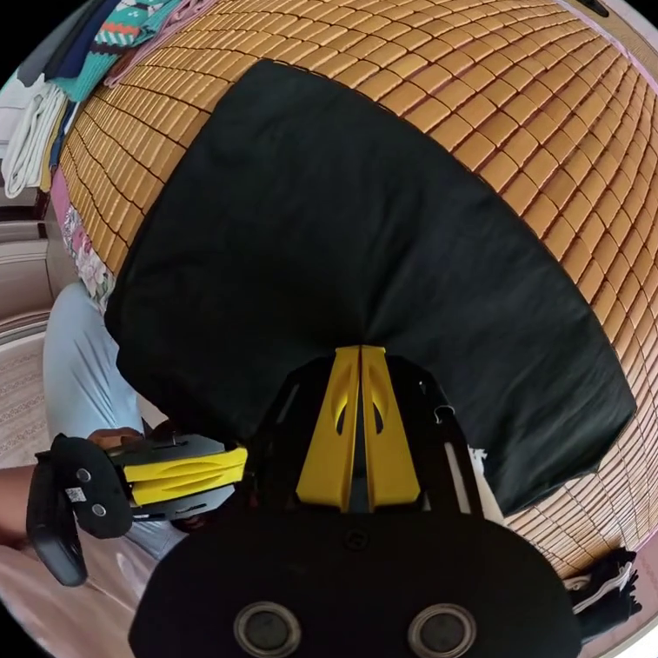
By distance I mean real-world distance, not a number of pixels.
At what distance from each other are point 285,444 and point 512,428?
18.7 cm

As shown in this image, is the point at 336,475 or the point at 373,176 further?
the point at 373,176

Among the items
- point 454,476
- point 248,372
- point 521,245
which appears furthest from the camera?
point 248,372

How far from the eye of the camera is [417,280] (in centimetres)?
15.3

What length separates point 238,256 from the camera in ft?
0.575

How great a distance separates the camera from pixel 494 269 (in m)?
0.142

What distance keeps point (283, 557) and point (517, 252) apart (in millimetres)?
204

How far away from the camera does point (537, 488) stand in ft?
0.489

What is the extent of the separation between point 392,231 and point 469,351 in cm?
9.9

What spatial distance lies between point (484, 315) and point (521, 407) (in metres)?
0.085

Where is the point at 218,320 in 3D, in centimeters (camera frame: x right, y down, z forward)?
(-8.9, -0.8, 18.7)

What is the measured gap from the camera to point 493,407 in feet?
0.502

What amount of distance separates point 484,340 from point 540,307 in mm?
54

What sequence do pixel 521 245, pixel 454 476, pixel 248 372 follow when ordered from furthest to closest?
pixel 248 372 → pixel 521 245 → pixel 454 476

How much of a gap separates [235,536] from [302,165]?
199 millimetres

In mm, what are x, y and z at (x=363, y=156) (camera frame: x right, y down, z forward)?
(21, -122, 147)

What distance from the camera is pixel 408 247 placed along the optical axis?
15.1cm

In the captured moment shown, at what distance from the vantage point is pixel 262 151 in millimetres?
158

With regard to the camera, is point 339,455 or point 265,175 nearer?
point 339,455

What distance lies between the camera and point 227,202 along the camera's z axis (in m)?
0.169

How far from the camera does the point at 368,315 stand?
0.532 ft

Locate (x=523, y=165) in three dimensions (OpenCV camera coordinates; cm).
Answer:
(15.1, -13.8, 13.1)
